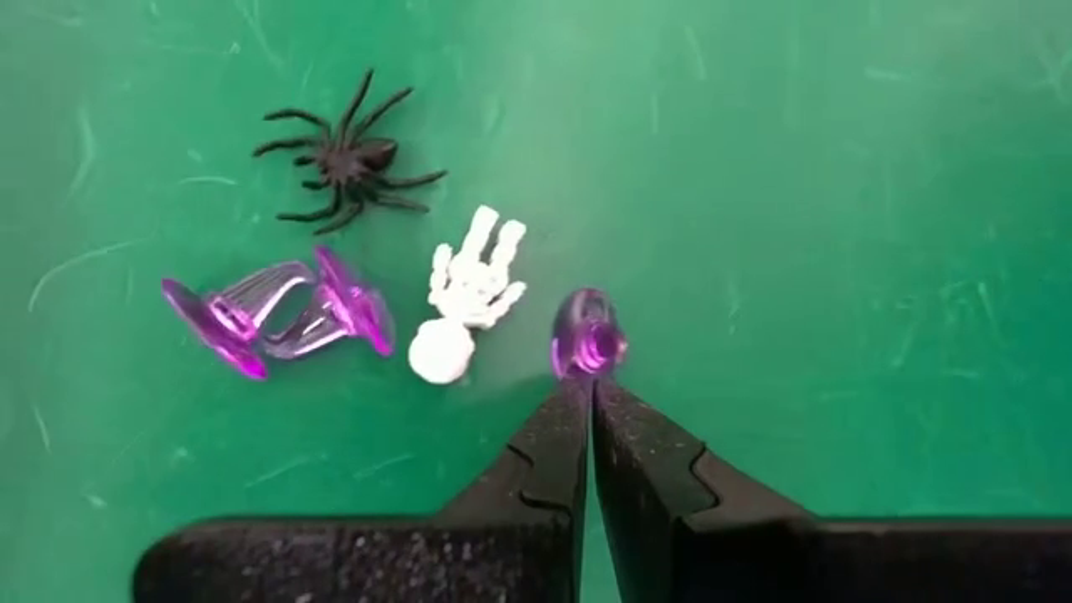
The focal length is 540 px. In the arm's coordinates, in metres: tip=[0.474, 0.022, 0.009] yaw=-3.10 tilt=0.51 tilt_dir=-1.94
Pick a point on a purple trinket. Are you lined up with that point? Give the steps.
Purple trinket: at (585, 332)
Spot straight below the gripper: (578, 399)
Error right in the picture ≈ 0.001 m
Error up in the picture ≈ 0.014 m
Picture right, in the arm's axes = (cos(yaw), sin(yaw)) = (cos(-3.10), sin(-3.10)) = (-0.999, -0.042)
Picture up, in the arm's axes = (-sin(yaw), cos(yaw)) = (0.042, -0.999)
Move = error right * picture right + error up * picture up = 0.001 * (-0.999, -0.042) + 0.014 * (0.042, -0.999) = (0.000, -0.014) m
Target = tip + move = (0.474, 0.022) + (0.000, -0.014) = (0.474, 0.008) m
Distance to move = sqrt(0.000^2 + (-0.014)^2) = 0.014 m
Lined up (within 0.02 m)? 0.014 < 0.02, so yes
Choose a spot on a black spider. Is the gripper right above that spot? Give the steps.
Black spider: at (349, 159)
Spot straight below the gripper: (578, 399)
Error right in the picture ≈ -0.048 m
Error up in the picture ≈ 0.048 m
Picture right, in the arm's axes = (cos(yaw), sin(yaw)) = (cos(-3.10), sin(-3.10)) = (-0.999, -0.042)
Picture up, in the arm's axes = (-sin(yaw), cos(yaw)) = (0.042, -0.999)
Move = error right * picture right + error up * picture up = -0.048 * (-0.999, -0.042) + 0.048 * (0.042, -0.999) = (0.050, -0.046) m
Target = tip + move = (0.474, 0.022) + (0.050, -0.046) = (0.524, -0.024) m
Distance to move = sqrt(0.050^2 + (-0.046)^2) = 0.068 m
Lined up (within 0.02 m)? 0.068 >= 0.02, so no
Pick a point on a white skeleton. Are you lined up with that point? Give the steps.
White skeleton: at (464, 314)
Spot straight below the gripper: (578, 399)
Error right in the picture ≈ -0.025 m
Error up in the picture ≈ 0.017 m
Picture right, in the arm's axes = (cos(yaw), sin(yaw)) = (cos(-3.10), sin(-3.10)) = (-0.999, -0.042)
Picture up, in the arm's axes = (-sin(yaw), cos(yaw)) = (0.042, -0.999)
Move = error right * picture right + error up * picture up = -0.025 * (-0.999, -0.042) + 0.017 * (0.042, -0.999) = (0.026, -0.016) m
Target = tip + move = (0.474, 0.022) + (0.026, -0.016) = (0.500, 0.006) m
Distance to move = sqrt(0.026^2 + (-0.016)^2) = 0.031 m
Lined up (within 0.02 m)? 0.031 >= 0.02, so no
